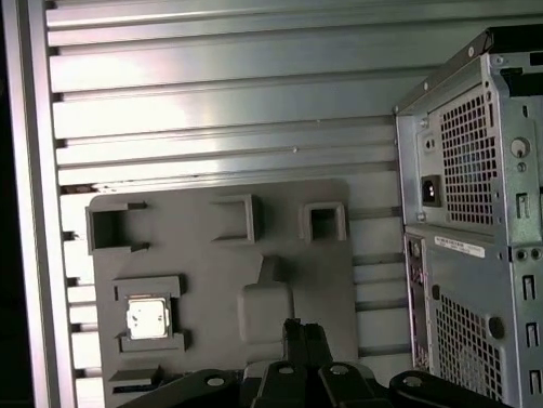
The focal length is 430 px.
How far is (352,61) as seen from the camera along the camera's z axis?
365 mm

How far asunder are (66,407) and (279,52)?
0.358m

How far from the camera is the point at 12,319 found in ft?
4.015

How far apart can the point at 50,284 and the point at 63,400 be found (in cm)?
10.3

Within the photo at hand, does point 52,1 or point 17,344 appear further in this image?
point 17,344

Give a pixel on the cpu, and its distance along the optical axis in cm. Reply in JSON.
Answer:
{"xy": [148, 318], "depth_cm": 35.2}

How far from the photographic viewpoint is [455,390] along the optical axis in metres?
0.102

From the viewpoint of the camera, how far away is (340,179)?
1.196 feet

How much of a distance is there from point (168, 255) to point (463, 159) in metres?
0.242

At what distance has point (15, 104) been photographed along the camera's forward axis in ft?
1.220

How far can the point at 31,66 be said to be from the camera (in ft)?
1.232

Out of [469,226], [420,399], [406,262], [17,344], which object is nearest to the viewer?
[420,399]

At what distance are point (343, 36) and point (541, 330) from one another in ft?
0.896

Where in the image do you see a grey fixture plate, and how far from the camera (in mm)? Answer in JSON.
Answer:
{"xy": [202, 263], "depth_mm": 364}

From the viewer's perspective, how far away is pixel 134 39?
1.215 ft

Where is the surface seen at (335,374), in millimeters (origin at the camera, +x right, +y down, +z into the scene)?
(17, 45, 111)

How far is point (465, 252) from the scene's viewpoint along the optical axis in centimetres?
23.8

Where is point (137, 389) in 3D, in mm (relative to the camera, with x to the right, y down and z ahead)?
(-105, 146, 339)

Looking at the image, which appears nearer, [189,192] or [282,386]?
[282,386]
